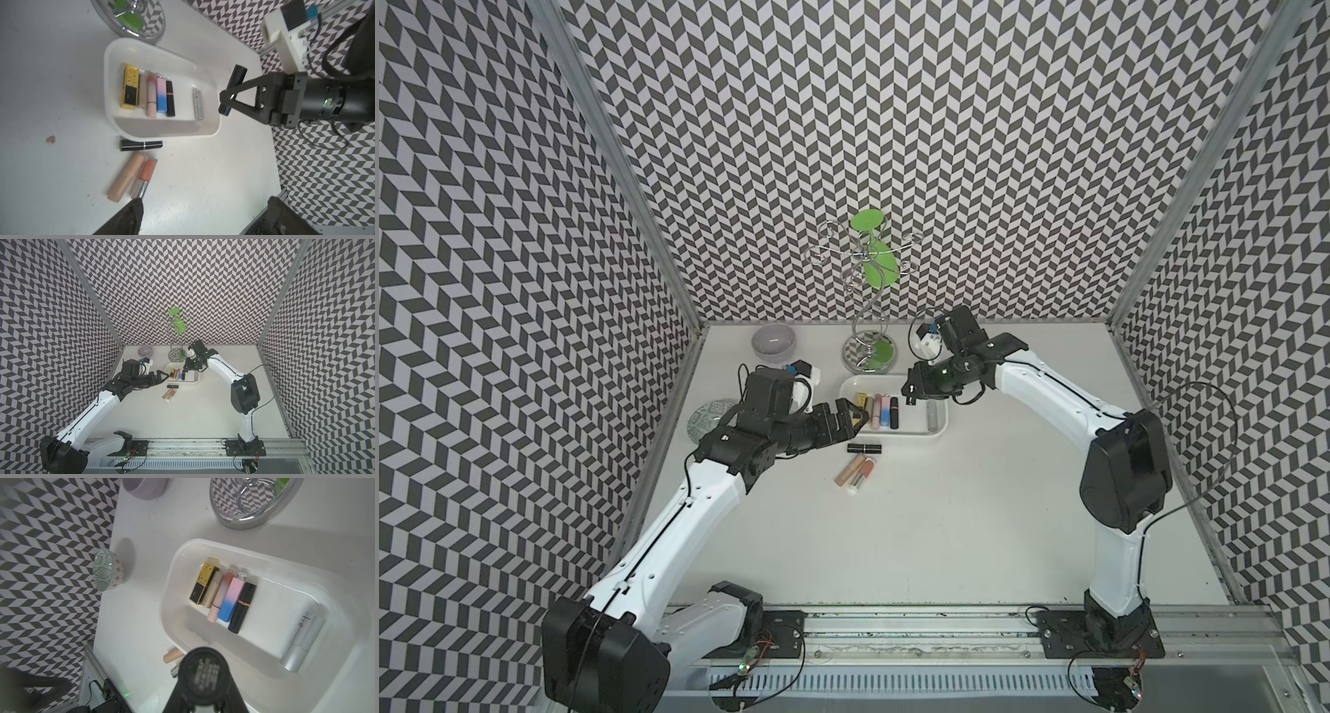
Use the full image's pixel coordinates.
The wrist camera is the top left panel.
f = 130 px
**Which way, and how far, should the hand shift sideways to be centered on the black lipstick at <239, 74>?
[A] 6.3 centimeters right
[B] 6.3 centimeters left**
[A] 6.3 centimeters right

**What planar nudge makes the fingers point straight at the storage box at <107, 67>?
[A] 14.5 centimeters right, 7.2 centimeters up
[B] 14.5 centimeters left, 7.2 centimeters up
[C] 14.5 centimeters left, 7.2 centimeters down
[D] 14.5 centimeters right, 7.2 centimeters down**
[B] 14.5 centimeters left, 7.2 centimeters up

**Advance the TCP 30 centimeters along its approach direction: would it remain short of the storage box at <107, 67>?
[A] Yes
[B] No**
[B] No

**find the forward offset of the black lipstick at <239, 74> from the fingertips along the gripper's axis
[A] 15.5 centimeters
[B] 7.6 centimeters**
[A] 15.5 centimeters

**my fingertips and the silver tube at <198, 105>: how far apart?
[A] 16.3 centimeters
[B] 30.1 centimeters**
[B] 30.1 centimeters

